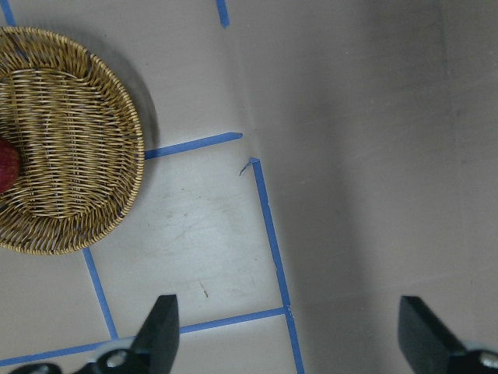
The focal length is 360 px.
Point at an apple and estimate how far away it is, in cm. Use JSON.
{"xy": [9, 155], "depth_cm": 39.0}
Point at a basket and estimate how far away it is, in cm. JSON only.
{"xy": [70, 117], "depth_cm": 40.7}
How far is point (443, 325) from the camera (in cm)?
12.2
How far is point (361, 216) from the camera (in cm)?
44.0
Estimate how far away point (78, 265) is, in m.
0.453
